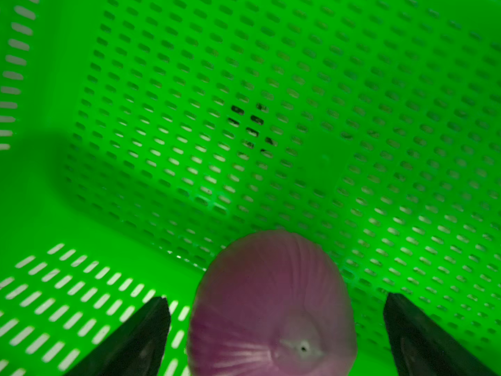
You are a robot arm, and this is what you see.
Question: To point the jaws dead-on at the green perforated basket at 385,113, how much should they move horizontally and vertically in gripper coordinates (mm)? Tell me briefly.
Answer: Shift 62 mm to the right and 58 mm up.

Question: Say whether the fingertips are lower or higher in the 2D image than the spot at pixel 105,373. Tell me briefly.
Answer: In the 2D image, the fingertips appear higher than the spot at pixel 105,373.

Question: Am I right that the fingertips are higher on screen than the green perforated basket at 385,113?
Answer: No.

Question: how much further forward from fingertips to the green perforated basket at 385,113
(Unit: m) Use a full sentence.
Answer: Along the tool axis, the green perforated basket at 385,113 sits beyond the tool tip by 0.063 m.

